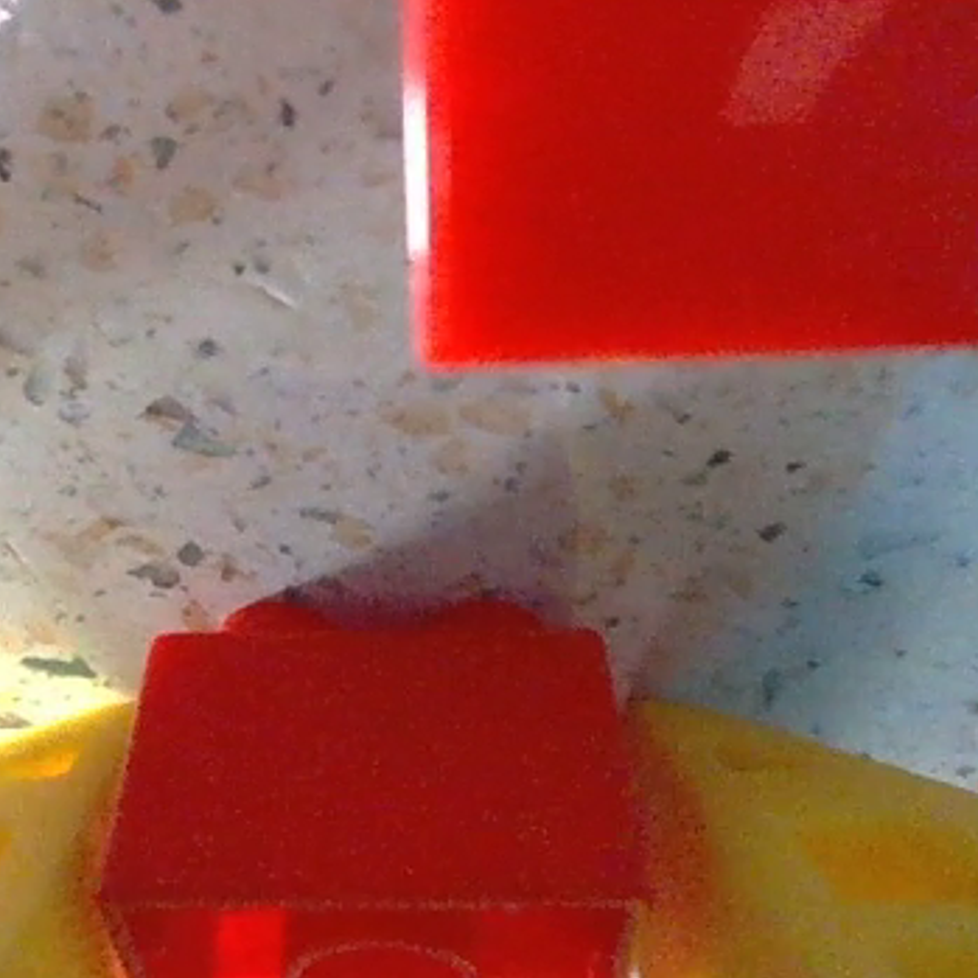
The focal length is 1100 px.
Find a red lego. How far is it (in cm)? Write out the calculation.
Position in the image: (374, 816)
Endpoints: (119, 807), (631, 807)
Apparent size = 631 - 119 = 512 px
Real size ≈ 3.3 cm
Distance from the camera = focal length · real size / apparent size = 1100 · 3.3 / 512 = 7.1 cm
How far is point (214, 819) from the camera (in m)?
0.069
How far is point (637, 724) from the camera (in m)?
0.084
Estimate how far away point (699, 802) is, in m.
0.071
